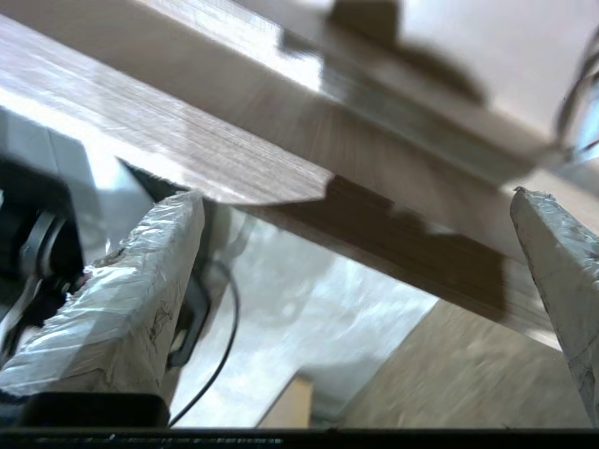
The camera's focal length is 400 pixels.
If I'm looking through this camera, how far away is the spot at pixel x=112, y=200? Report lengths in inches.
15.8
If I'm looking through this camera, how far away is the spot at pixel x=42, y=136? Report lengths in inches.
14.8
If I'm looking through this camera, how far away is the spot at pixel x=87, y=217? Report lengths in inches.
16.3
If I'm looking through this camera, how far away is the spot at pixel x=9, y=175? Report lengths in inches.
15.9
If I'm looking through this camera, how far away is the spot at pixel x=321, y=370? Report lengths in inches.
37.9
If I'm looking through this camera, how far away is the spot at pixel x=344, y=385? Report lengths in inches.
38.5
